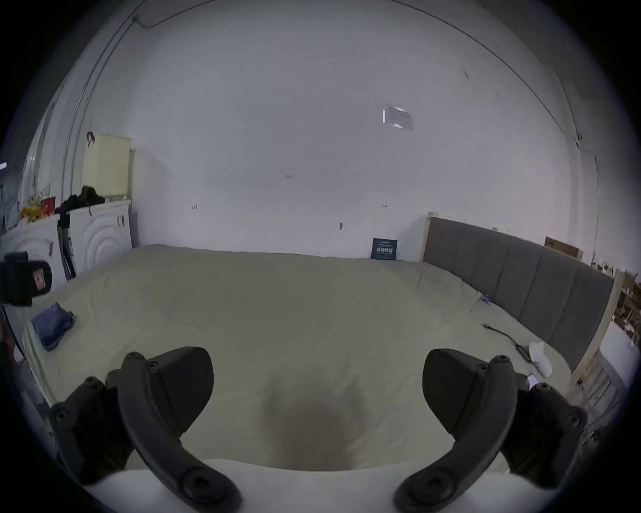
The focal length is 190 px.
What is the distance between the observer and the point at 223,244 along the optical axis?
1.139 m

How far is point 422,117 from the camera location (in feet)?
3.162

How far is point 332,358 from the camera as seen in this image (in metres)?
0.372

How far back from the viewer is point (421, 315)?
1.743 ft

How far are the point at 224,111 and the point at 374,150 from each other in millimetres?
1009

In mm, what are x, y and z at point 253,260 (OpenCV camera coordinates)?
(-347, 17, 947)

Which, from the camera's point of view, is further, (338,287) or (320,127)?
(320,127)

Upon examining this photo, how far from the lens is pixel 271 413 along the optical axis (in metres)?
0.236

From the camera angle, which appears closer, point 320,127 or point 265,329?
point 265,329

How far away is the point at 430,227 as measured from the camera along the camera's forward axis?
3.569 ft

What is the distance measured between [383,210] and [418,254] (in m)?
0.419

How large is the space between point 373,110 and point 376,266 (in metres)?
0.996

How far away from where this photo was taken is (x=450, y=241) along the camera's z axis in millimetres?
873

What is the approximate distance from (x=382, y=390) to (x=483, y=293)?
65.5 cm

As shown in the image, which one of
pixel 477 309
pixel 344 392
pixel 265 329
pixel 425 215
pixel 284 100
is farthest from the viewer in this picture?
pixel 425 215

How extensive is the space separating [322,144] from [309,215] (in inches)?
17.57

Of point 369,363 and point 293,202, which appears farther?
point 293,202

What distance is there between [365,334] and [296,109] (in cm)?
123.1

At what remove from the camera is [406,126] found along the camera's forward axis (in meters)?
0.989

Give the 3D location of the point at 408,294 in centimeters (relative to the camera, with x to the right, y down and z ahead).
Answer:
(33.4, 14.2, 66.5)

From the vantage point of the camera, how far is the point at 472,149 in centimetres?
102.5

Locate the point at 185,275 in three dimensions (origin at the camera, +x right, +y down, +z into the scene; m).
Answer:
(-0.573, 0.077, 0.672)

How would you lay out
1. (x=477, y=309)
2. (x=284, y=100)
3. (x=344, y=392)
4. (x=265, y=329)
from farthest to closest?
(x=284, y=100), (x=477, y=309), (x=265, y=329), (x=344, y=392)
